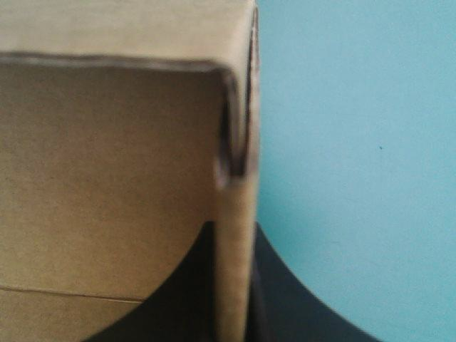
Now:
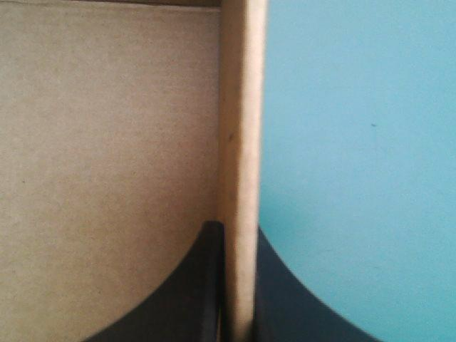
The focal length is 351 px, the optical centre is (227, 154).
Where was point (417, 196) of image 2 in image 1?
[421, 208]
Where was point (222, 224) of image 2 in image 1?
on the gripper
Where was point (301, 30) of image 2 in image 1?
[340, 67]
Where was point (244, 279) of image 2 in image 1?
moved
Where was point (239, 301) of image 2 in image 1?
moved
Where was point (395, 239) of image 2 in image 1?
[397, 240]
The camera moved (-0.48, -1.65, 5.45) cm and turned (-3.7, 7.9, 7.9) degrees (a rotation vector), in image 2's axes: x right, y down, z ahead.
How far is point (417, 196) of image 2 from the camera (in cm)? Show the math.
Match in image 1: (421, 208)
Lens distortion: small
Without the rotation = (421, 208) rotated by (3.7, -7.9, -7.9) degrees = (365, 160)
Disparity in x = 365 − 417 = -52 px
Pixels from centre = 365 − 227 = 138 px
Depth = (focal length × move right − pixels from centre × move ahead) ÷ disparity = (351 × (-0.48) − 138 × 5.45) ÷ (-52) = (-168.48 − 752.1) ÷ (-52) = -920.58 ÷ (-52) = 17.7 cm
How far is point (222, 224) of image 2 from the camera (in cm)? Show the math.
Match in image 1: it moves with the camera, so can't triangulate
Estimated depth ≈ 11.5 cm
